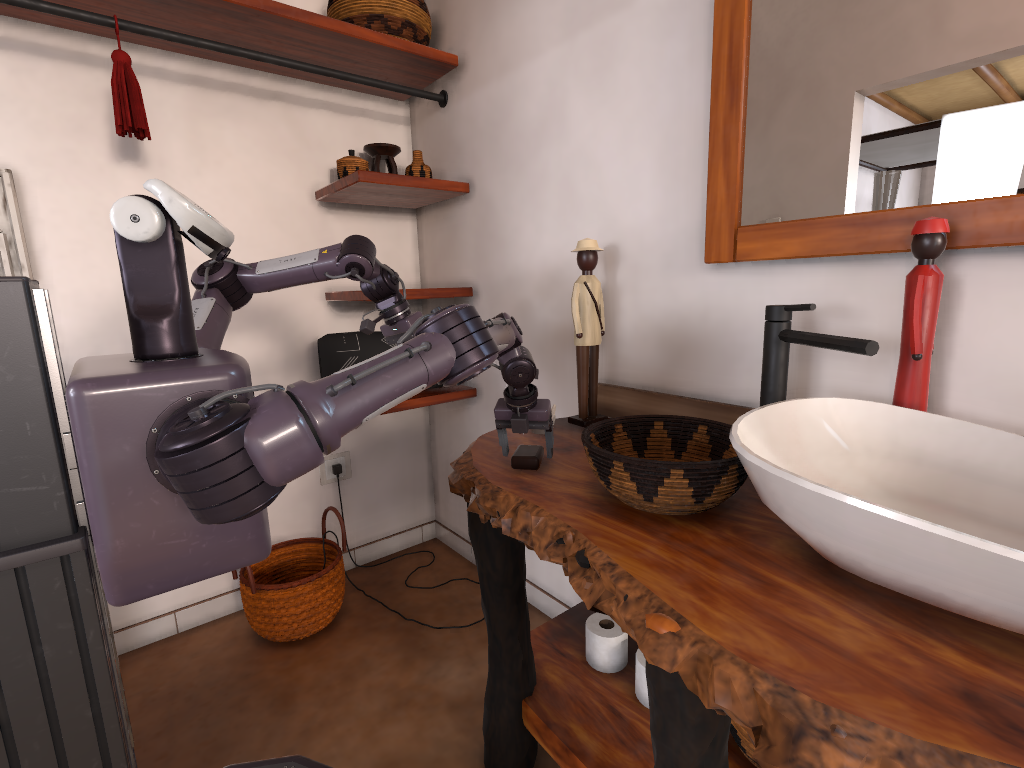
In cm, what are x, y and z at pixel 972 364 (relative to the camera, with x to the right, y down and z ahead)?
(77.0, -3.3, 85.6)

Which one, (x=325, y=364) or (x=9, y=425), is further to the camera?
(x=325, y=364)

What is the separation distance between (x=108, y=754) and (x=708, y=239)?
4.349 ft

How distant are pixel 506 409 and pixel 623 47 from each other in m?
0.98

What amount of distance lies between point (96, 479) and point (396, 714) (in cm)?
125.3

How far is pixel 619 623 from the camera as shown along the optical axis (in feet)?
2.19

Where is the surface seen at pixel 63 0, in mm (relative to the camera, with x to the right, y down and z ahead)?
(-1156, -989, 1320)

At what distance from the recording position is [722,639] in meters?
0.55

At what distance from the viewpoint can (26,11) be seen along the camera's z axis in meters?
1.36

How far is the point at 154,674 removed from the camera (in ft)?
5.36

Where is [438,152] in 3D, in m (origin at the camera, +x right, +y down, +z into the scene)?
(-0.288, -0.908, 2.007)

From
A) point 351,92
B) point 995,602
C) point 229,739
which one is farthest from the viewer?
point 351,92

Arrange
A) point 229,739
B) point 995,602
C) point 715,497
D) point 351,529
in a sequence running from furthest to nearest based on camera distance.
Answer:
point 351,529 > point 229,739 > point 715,497 > point 995,602

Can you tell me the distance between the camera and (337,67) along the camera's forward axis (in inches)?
69.45

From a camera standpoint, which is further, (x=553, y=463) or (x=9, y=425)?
(x=553, y=463)

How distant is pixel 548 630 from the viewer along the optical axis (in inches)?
57.14

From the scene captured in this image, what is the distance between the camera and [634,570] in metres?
0.69

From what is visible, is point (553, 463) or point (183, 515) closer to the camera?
point (183, 515)

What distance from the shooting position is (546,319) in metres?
1.66

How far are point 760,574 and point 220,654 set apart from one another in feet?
5.89

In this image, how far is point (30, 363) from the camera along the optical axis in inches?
21.26

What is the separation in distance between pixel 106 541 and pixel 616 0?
59.92 inches

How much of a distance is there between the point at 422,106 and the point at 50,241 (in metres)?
1.33
